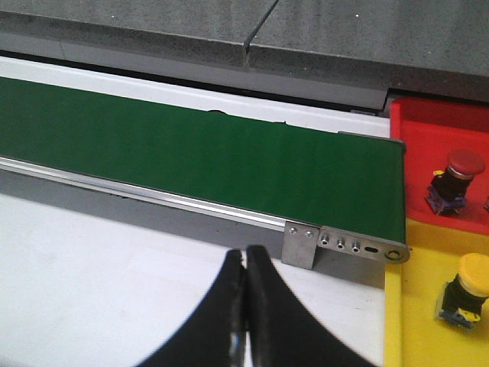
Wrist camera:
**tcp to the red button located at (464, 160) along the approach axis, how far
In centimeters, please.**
Roughly 28.5 cm.

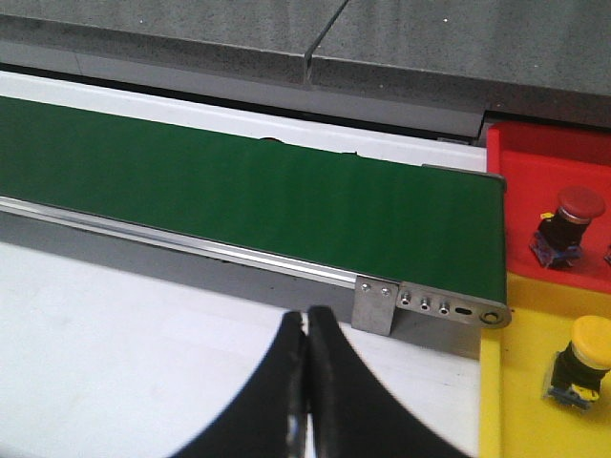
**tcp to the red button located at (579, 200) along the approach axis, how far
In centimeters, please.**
Roughly 29.1 cm.

